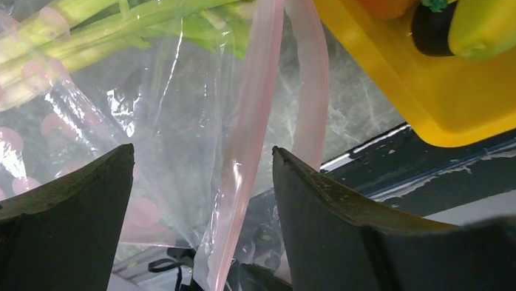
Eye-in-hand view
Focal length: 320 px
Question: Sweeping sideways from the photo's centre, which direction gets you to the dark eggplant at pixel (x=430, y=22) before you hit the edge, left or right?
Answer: Right.

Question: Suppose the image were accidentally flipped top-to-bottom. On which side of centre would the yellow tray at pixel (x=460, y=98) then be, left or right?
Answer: Right.

